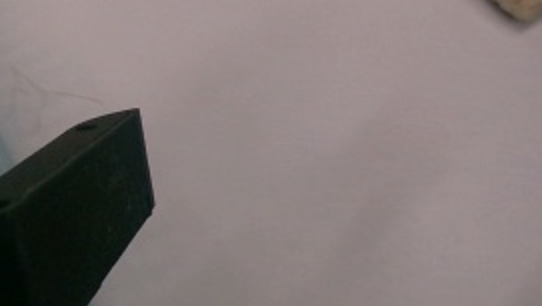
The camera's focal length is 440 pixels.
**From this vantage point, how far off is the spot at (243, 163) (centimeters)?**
21 centimeters

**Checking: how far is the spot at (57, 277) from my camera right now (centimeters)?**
7 centimeters

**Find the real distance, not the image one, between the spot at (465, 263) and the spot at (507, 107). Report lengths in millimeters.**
83 millimeters

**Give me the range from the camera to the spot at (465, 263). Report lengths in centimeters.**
18 centimeters

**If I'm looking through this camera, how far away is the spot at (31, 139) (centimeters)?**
23 centimeters

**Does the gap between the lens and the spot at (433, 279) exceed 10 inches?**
no

